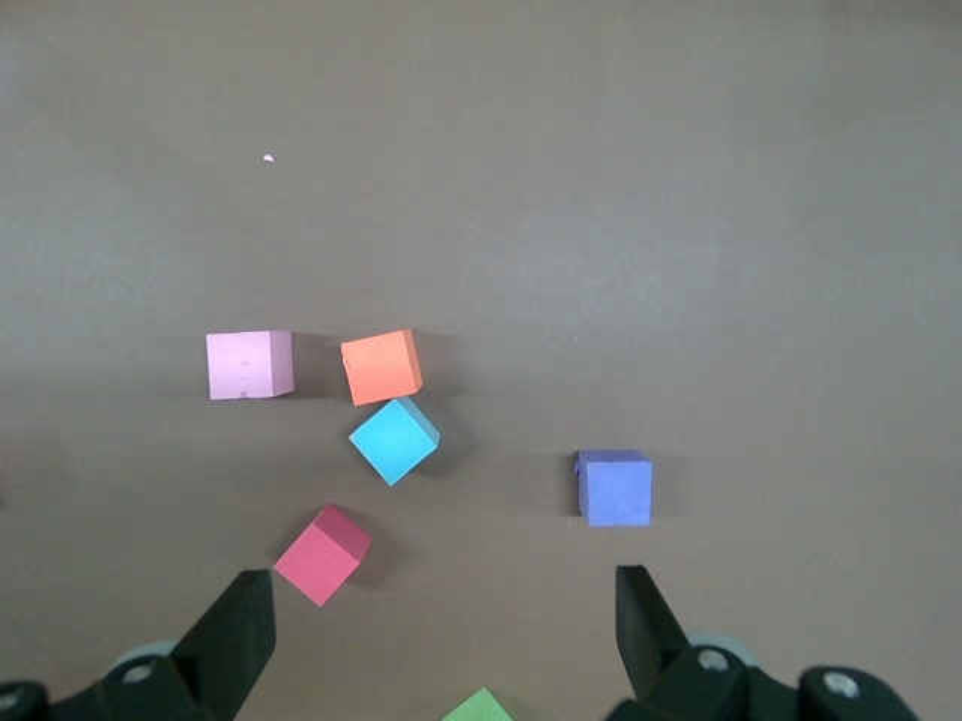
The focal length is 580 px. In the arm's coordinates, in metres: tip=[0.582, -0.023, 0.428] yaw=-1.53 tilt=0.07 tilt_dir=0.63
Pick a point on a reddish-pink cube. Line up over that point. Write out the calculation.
Reddish-pink cube: at (325, 555)
Going straight down, the gripper lands at: (486, 396)
Offset right in the picture ≈ -0.154 m
Offset up in the picture ≈ -0.144 m
Picture right, in the arm's axes = (cos(yaw), sin(yaw)) = (cos(-1.53), sin(-1.53)) = (0.041, -0.999)
Picture up, in the arm's axes = (-sin(yaw), cos(yaw)) = (0.999, 0.041)
Move = offset right × picture right + offset up × picture up = -0.154 × (0.041, -0.999) + (-0.144) × (0.999, 0.041) = (-0.150, 0.148) m
Target = tip + move = (0.582, -0.023) + (-0.150, 0.148) = (0.432, 0.125) m
Length of the move = √((-0.150)² + 0.148²) = 0.211 m
Lined up already (within 0.02 m)? 0.211 ≥ 0.02, so no
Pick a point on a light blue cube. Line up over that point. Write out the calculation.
Light blue cube: at (396, 439)
Going straight down, the gripper lands at: (486, 396)
Offset right in the picture ≈ -0.083 m
Offset up in the picture ≈ -0.034 m
Picture right, in the arm's axes = (cos(yaw), sin(yaw)) = (cos(-1.53), sin(-1.53)) = (0.041, -0.999)
Picture up, in the arm's axes = (-sin(yaw), cos(yaw)) = (0.999, 0.041)
Move = offset right × picture right + offset up × picture up = -0.083 × (0.041, -0.999) + (-0.034) × (0.999, 0.041) = (-0.037, 0.082) m
Target = tip + move = (0.582, -0.023) + (-0.037, 0.082) = (0.545, 0.059) m
Length of the move = √((-0.037)² + 0.082²) = 0.090 m
Lined up already (within 0.02 m)? 0.090 ≥ 0.02, so no
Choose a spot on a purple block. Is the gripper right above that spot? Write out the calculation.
Purple block: at (248, 364)
Going straight down, the gripper lands at: (486, 396)
Offset right in the picture ≈ -0.220 m
Offset up in the picture ≈ 0.039 m
Picture right, in the arm's axes = (cos(yaw), sin(yaw)) = (cos(-1.53), sin(-1.53)) = (0.041, -0.999)
Picture up, in the arm's axes = (-sin(yaw), cos(yaw)) = (0.999, 0.041)
Move = offset right × picture right + offset up × picture up = -0.220 × (0.041, -0.999) + 0.039 × (0.999, 0.041) = (0.030, 0.221) m
Target = tip + move = (0.582, -0.023) + (0.030, 0.221) = (0.612, 0.198) m
Length of the move = √(0.030² + 0.221²) = 0.223 m
Lined up (within 0.02 m)? 0.223 ≥ 0.02, so no
